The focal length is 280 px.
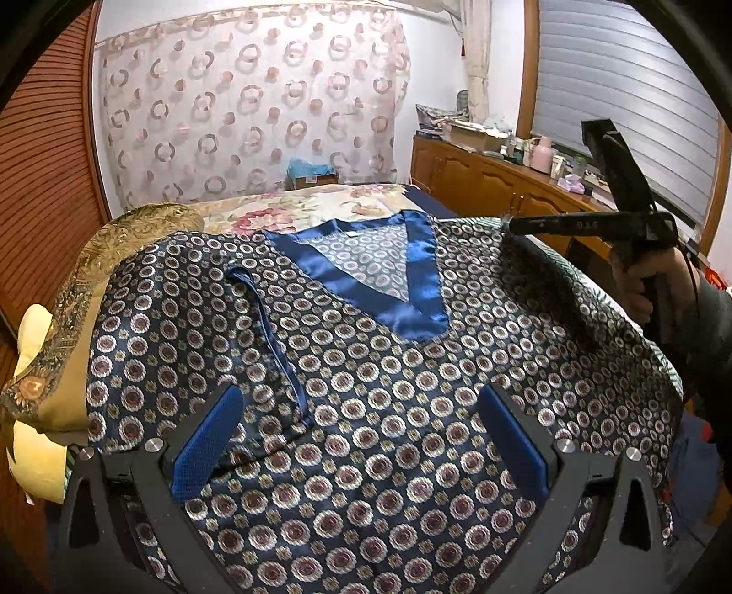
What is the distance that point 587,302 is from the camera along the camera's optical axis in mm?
281

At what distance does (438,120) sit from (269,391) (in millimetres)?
2139

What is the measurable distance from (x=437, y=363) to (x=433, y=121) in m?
2.132

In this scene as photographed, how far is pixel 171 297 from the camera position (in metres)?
0.186

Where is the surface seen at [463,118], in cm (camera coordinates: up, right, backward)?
(142.5, 78.8, -167.7)

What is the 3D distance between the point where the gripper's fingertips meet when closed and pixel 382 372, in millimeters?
77

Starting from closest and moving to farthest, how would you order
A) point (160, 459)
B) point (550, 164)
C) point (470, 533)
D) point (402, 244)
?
1. point (160, 459)
2. point (470, 533)
3. point (402, 244)
4. point (550, 164)

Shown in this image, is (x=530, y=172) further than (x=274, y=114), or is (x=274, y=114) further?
(x=274, y=114)

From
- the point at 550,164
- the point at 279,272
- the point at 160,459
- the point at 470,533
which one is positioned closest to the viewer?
the point at 160,459

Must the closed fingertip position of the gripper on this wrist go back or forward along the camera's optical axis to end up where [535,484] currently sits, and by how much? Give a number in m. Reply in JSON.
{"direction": "back", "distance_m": 0.074}

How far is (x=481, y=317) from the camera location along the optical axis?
10.15 inches

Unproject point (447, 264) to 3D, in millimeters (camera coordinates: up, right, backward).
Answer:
(52, 107, -329)

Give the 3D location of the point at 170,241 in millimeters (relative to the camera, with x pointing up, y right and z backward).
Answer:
(66, -189, -232)

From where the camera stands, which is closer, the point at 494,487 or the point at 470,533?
the point at 470,533

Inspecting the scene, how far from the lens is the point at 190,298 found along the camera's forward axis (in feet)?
0.665

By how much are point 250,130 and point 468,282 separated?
73.83 inches

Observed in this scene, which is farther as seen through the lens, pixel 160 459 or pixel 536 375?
pixel 536 375

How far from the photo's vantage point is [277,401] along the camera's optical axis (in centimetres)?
17.7

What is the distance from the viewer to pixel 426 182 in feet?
6.574

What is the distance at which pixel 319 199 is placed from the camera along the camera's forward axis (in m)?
1.210

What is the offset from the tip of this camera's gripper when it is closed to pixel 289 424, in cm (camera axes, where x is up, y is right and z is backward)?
(-4.0, -4.4, -3.5)

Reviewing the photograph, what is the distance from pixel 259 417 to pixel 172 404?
5.9 centimetres

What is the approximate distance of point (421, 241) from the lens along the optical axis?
1.174 ft

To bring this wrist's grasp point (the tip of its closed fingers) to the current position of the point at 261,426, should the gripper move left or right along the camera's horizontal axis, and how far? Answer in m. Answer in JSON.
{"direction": "left", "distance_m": 0.062}

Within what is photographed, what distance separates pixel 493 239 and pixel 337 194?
3.399 ft

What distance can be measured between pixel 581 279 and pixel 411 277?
28.2 cm

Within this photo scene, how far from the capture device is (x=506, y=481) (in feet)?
0.449
